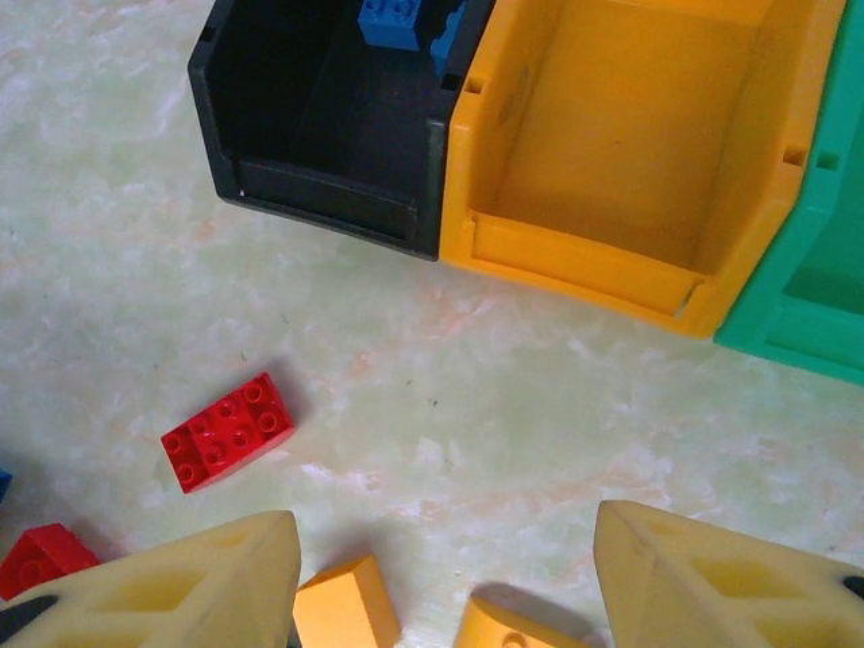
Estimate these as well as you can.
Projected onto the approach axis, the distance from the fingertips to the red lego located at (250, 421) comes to six inches.
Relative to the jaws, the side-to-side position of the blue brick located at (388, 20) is one inch to the left.
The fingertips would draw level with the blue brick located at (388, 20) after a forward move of ten inches.
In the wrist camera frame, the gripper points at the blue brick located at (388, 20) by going up.
